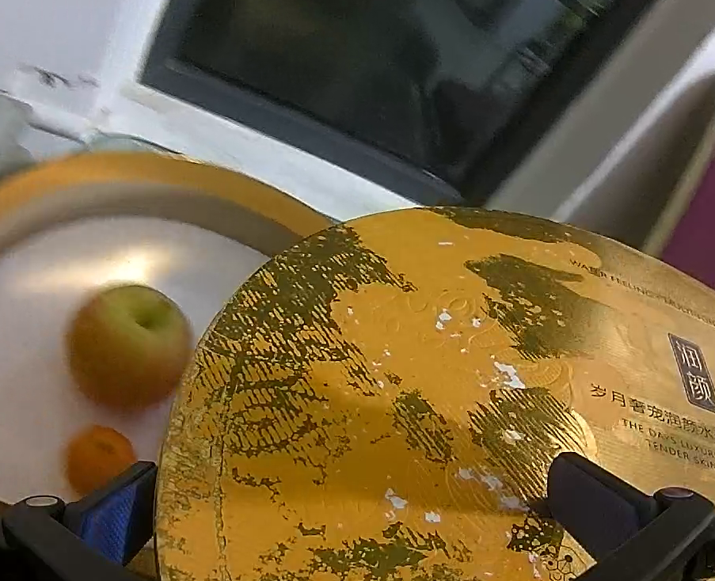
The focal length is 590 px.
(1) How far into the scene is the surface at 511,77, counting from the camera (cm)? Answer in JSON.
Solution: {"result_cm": 68}
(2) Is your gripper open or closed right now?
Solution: It's open.
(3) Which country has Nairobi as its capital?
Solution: Kenya.
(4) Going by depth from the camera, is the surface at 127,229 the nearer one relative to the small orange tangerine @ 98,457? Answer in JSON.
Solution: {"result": false}
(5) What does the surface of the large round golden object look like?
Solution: It is shiny gold with worn, dark streaky patches and a few white flecks.
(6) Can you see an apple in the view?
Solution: Yes, there is one.
